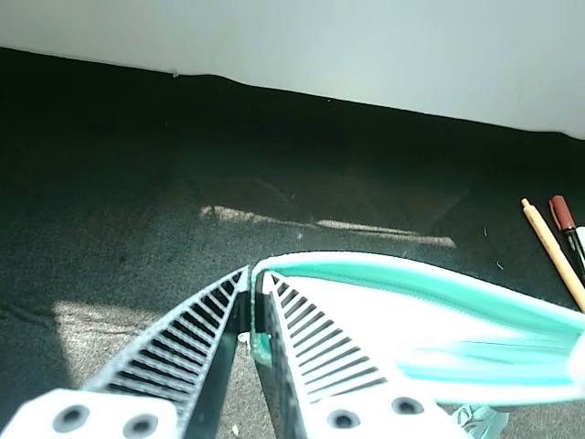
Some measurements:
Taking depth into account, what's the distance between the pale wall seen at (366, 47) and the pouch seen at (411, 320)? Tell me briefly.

Just about 38.1 cm.

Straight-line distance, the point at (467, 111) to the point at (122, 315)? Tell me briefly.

Around 44.6 cm.

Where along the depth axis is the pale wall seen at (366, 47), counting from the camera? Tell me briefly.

That's 45.6 cm.

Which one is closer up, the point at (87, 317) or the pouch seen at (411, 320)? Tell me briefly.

The closer one is the pouch seen at (411, 320).

